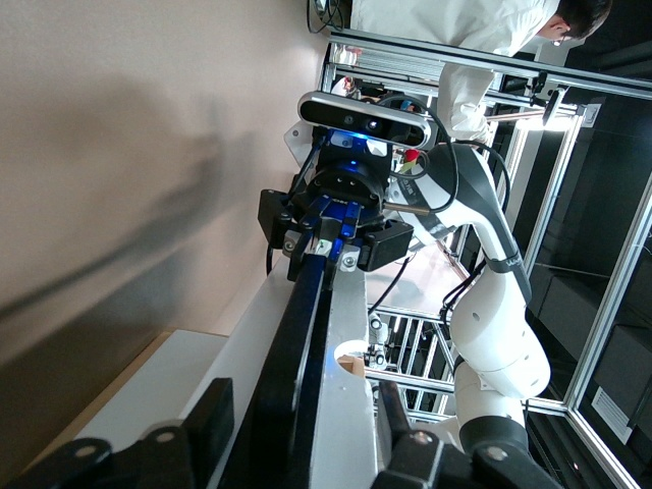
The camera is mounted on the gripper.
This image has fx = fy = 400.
Query: Based on this photo, what's the distance between the spot at <332, 402> and the spot at <87, 406>? Use cm.
Result: 22.6 centimetres.
Query: Based on this photo, what's the distance between the spot at <42, 241> and the spot at <388, 72>? Use cm.
Result: 162.8 centimetres.
Query: Based on this photo, what's the distance between the spot at <612, 460> and the spot at <35, 386>? Use cm.
Result: 135.6 centimetres.
Query: Who's closer to the camera, the spot at <332, 402> or the spot at <87, 406>?
Result: The spot at <332, 402>.
Query: What is the range offset of the spot at <388, 72> behind the spot at <612, 460>? Use cm.
Result: 55.2 centimetres.
Query: Need depth of the spot at <35, 386> from the camera. Use cm.
Result: 23.2 centimetres.
Query: What is the depth value of the spot at <42, 241>? Use cm.
Result: 21.7 centimetres.
Query: Check: the spot at <167, 107> nearer than 16 centimetres to camera? Yes or no?
Result: No.
